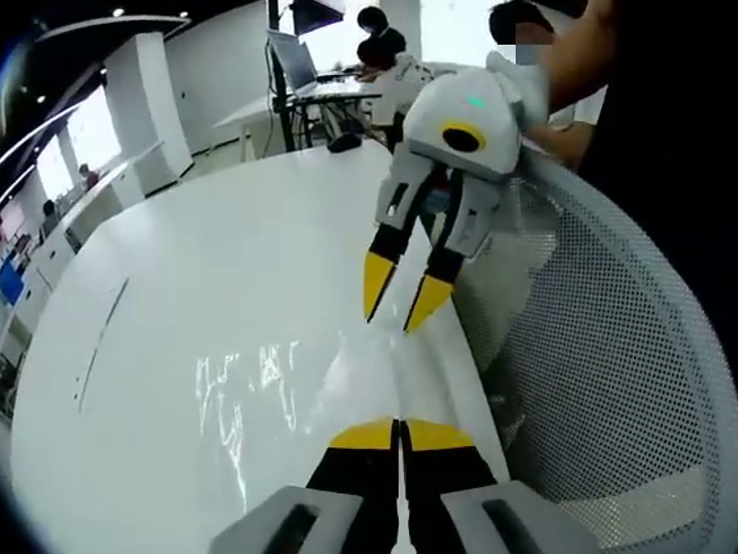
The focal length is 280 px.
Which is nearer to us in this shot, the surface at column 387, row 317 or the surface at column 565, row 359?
surface at column 565, row 359

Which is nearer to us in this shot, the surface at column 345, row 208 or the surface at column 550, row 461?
surface at column 550, row 461

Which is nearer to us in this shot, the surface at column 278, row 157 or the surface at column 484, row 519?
surface at column 484, row 519

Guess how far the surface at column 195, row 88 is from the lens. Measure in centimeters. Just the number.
291.1

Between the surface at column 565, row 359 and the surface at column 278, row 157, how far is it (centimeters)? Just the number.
79.1

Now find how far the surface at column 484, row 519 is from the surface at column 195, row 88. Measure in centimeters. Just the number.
496.0

